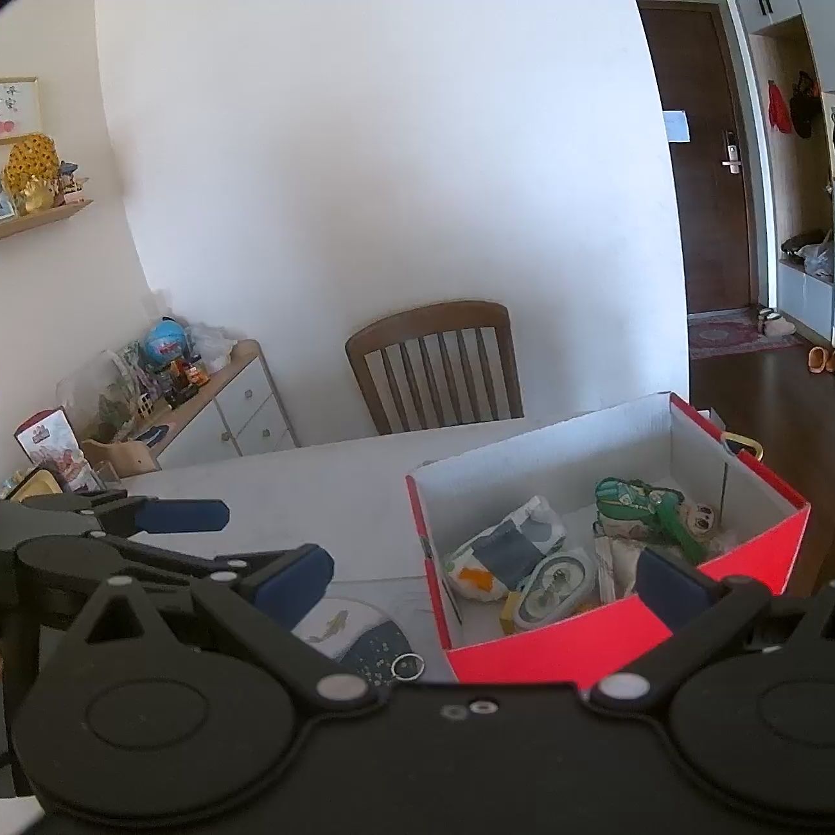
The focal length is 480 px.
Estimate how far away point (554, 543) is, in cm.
42.3
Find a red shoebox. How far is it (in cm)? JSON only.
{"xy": [611, 642], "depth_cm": 29.8}
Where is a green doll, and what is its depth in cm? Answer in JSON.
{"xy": [649, 507], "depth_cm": 40.7}
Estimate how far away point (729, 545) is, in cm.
39.6
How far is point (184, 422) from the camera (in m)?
0.98
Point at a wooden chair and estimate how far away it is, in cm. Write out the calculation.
Location: (434, 362)
Edges: (355, 377), (514, 355)
Size in the image = √((514 - 355)² + (377 - 355)²) = 161 px
Physical size ≈ 44.1 cm
Depth = focal length × physical size / size in the image = 480 × 44.1 / 161 = 131.5 cm
